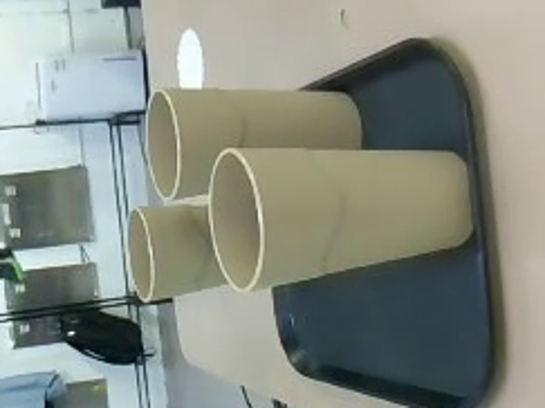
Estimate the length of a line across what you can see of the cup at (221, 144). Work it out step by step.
Actual size ≈ 16.9 cm
Edge pixels: (146, 144), (359, 144)
Apparent size = 359 - 146 = 213 px
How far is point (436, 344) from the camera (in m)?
0.57
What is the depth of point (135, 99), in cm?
436.3
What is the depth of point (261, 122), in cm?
59.3
